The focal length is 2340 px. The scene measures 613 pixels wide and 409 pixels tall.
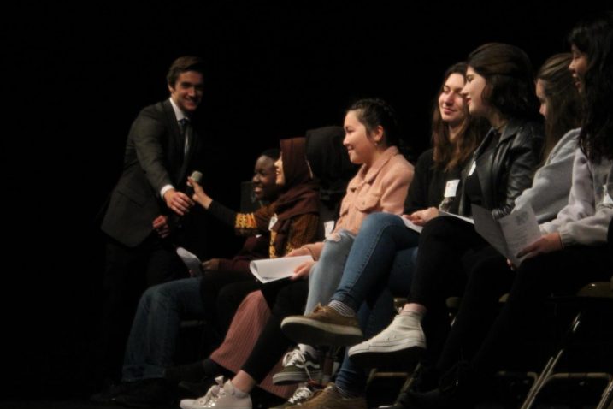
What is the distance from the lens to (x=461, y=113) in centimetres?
721

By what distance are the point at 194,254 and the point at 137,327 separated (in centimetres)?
66

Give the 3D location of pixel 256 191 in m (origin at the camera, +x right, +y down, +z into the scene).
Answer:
(-0.20, -0.05, 9.40)

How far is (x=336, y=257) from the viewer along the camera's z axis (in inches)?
264

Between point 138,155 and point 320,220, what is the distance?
1.66 meters

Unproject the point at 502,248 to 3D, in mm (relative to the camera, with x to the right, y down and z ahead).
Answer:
(439, 99, 5251)

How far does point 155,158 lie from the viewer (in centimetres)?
968

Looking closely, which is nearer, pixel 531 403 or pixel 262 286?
pixel 531 403

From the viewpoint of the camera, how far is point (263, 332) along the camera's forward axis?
282 inches

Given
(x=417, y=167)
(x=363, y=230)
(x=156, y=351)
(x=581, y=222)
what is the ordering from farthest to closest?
(x=156, y=351), (x=417, y=167), (x=363, y=230), (x=581, y=222)

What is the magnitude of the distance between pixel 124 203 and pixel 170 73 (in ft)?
2.07

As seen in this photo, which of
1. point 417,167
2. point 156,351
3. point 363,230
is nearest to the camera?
point 363,230

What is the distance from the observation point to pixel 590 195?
18.3 feet

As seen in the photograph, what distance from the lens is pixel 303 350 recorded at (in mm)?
6802

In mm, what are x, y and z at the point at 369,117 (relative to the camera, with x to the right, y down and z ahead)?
(207, -284, 7662)

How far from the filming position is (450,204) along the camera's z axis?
6806 millimetres

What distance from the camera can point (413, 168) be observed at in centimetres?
767

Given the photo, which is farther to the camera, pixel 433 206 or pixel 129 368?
pixel 129 368

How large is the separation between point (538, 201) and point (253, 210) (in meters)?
4.10

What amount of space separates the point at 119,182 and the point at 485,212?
4.96m

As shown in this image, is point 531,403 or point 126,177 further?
point 126,177

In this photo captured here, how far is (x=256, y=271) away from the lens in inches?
289

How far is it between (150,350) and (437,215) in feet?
9.83
